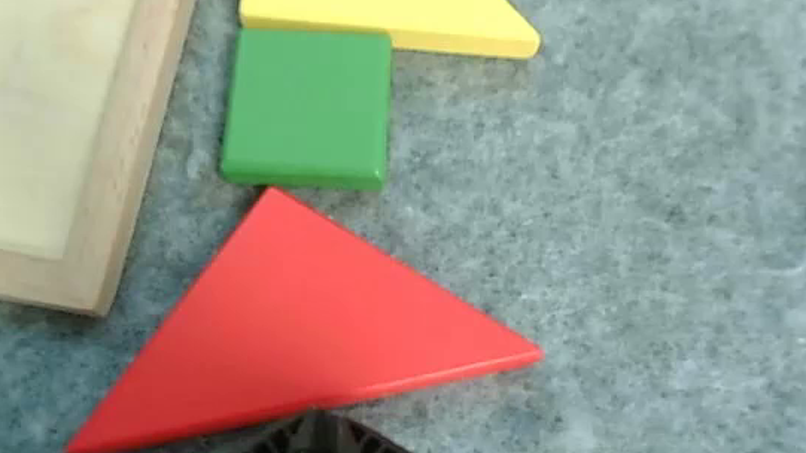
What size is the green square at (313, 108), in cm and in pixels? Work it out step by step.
True size ~ 3.4 cm
Edge pixels: (230, 105), (388, 112)
Size in pixels = sqrt((388 - 230)**2 + (112 - 105)**2) = 158 px
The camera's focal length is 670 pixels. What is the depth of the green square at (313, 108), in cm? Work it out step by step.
Distance from the camera = focal length * true size / size in pixels = 670 * 3.4 / 158 = 14.4 cm
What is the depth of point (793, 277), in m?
0.14
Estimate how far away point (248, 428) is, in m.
0.14
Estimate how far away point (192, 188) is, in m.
0.15
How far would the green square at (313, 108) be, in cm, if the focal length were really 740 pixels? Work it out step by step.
Distance from the camera = focal length * true size / size in pixels = 740 * 3.4 / 158 = 15.9 cm
